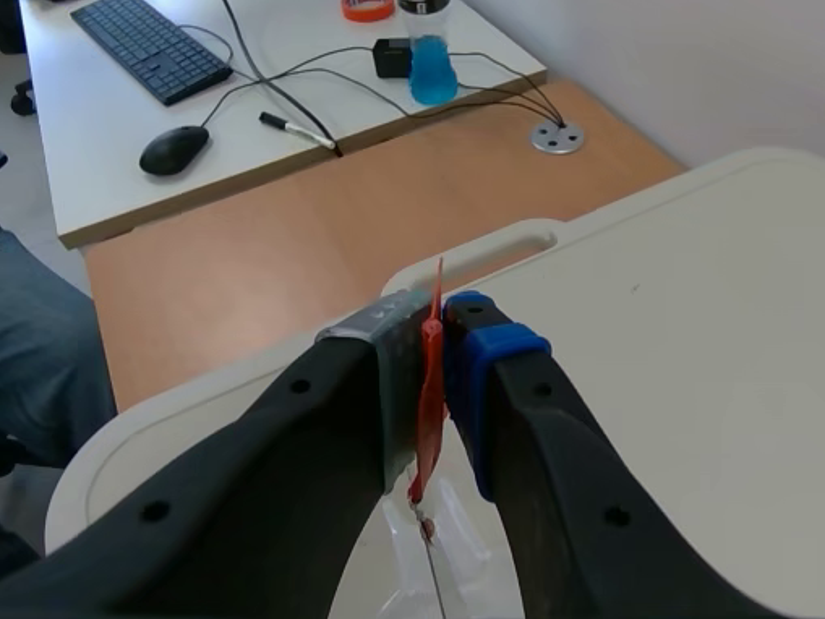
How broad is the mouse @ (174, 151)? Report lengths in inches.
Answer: About 2.2 inches, judging by the image.
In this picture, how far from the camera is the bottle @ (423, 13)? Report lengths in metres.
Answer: The camera is 0.832 metres from the bottle @ (423, 13).
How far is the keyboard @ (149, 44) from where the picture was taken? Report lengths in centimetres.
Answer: 104.2 centimetres from the camera.
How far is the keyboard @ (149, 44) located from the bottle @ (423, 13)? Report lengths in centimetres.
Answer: The distance is about 52.9 centimetres.
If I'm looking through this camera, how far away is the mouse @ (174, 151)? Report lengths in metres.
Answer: Roughly 0.833 metres.
